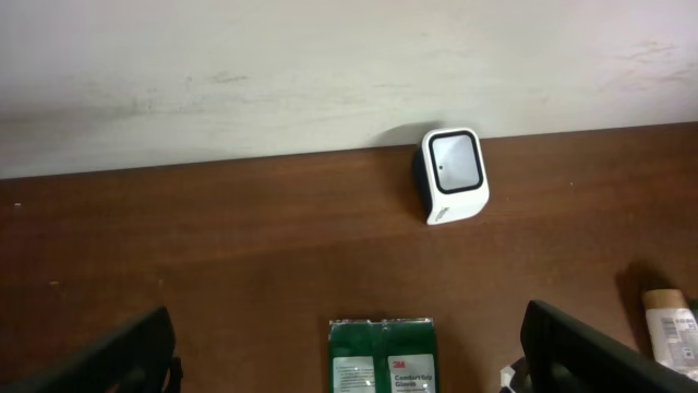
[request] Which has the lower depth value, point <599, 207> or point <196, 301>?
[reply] Point <196, 301>, by the look of it.
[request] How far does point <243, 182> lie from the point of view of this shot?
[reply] Around 52.9 cm.
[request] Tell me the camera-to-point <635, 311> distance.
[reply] Depth: 52.5 cm.
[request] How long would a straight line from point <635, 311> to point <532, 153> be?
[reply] 28.7 cm
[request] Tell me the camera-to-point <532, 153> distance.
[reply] Somewhere near 61.9 cm.
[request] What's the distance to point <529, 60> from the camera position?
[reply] 44.2 cm.
